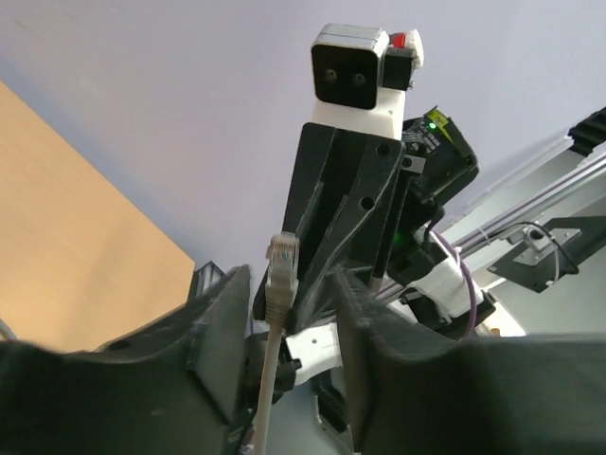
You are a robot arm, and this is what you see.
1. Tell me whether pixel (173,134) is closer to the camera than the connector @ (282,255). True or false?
false
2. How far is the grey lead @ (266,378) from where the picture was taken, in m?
about 0.177 m
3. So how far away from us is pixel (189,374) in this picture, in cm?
about 7.1 cm
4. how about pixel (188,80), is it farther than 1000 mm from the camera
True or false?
false
